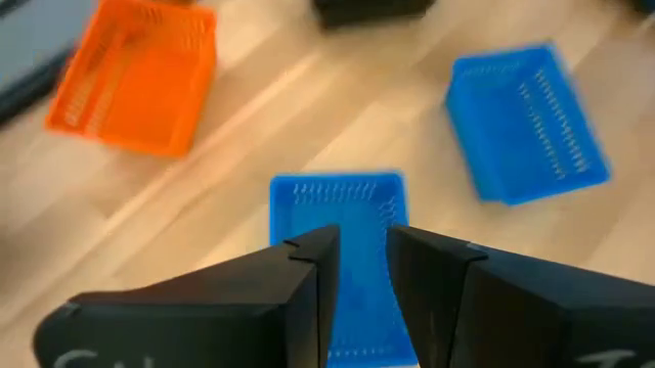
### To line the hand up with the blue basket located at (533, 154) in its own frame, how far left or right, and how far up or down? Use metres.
It's 0.223 m right and 0.038 m down.

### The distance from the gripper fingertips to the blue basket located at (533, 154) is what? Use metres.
Looks like 0.354 m.

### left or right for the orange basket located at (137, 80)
Left!

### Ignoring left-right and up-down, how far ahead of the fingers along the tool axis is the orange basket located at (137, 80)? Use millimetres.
Approx. 279 mm.

